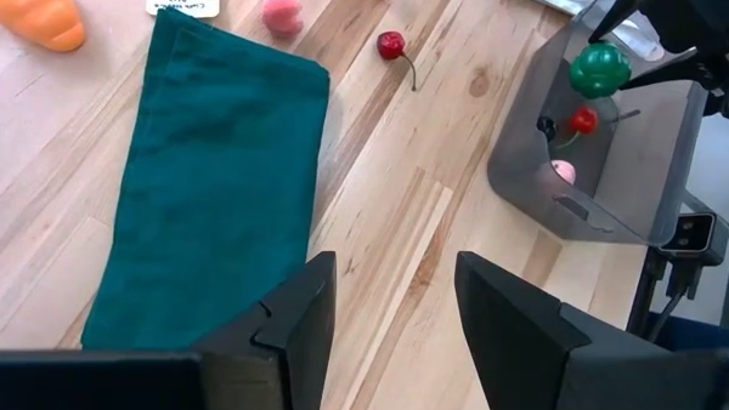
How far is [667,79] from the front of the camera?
13.02 inches

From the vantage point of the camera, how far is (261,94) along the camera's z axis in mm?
289

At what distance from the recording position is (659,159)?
377 mm

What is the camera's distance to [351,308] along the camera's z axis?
298 millimetres

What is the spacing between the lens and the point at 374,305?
0.30 m

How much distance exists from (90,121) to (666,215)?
1.486 ft

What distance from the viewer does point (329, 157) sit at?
31.1cm

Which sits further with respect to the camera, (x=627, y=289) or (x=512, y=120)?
(x=627, y=289)

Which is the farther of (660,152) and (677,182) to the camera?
(660,152)

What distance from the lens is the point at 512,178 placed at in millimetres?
334

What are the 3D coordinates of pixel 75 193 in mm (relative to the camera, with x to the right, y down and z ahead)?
(-184, -7, 249)

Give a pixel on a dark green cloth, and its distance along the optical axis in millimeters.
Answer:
(219, 175), 270 millimeters

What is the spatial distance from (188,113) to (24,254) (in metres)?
0.13

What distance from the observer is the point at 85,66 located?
10.34 inches

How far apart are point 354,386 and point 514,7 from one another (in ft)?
1.30

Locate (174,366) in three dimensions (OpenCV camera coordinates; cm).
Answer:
(-1.7, 1.4, 3.5)

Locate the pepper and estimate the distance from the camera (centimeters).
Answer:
(599, 70), 33.0 centimeters

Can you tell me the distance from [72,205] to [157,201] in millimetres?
51

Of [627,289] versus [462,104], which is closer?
[462,104]
